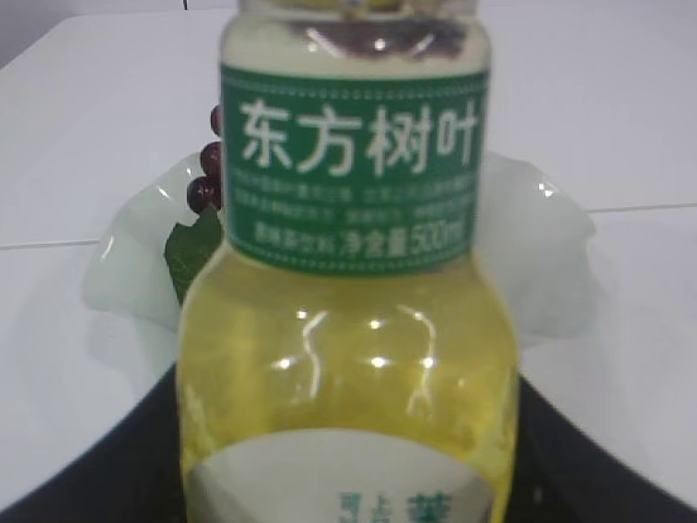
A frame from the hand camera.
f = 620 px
What distance is the spot at (160, 57) from the camera at? Measure in mm.
680
Estimate depth: the spot at (599, 1). Measure in mm.
809
The spot at (586, 454) is how far from the camera? Measure in mm.
85
